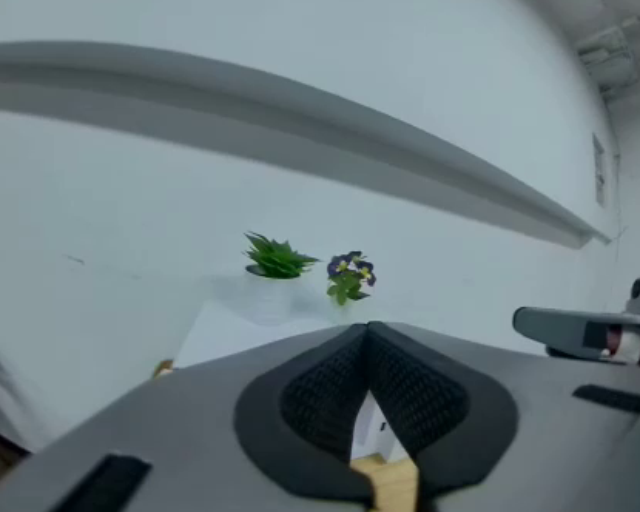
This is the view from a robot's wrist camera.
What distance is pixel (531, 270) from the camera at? I'd say 91.2 centimetres.
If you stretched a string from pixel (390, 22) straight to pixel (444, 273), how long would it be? approx 83.2 centimetres
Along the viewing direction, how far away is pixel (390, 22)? 42.0 centimetres or so.
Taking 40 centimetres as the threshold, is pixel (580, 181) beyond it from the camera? Yes
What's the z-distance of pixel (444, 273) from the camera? Pixel (444, 273) sits about 75.9 centimetres away.
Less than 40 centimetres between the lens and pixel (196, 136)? No
